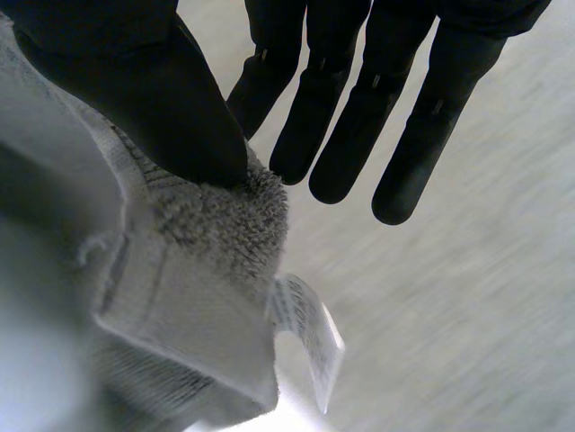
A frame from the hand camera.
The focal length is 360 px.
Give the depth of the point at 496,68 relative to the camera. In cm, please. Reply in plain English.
Maybe 53.6 cm.

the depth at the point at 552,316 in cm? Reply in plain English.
About 50.7 cm.

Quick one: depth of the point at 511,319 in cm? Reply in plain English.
I'd say 51.7 cm.

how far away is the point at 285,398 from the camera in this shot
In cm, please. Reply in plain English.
Somewhere near 53.9 cm.

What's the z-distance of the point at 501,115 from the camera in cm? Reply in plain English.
The point at 501,115 sits about 53.2 cm away.

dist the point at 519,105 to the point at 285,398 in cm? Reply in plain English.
Close to 56.8 cm.

